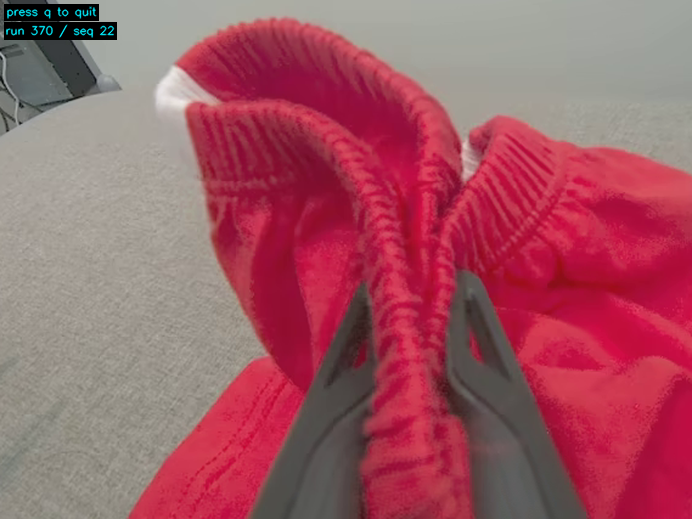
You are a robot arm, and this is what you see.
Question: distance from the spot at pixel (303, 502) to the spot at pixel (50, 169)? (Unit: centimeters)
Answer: 44.0

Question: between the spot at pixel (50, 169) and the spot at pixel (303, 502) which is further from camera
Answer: spot at pixel (50, 169)

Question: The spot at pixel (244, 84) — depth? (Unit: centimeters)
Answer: 12.3

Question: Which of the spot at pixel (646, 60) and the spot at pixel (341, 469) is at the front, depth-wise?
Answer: spot at pixel (341, 469)

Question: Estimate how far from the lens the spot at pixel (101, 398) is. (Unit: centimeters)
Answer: 24.2

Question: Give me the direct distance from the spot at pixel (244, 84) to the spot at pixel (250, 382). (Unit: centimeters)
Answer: 11.3

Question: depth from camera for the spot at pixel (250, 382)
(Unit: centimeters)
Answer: 20.5

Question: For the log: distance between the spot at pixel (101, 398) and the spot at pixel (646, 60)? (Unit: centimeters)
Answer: 54.5

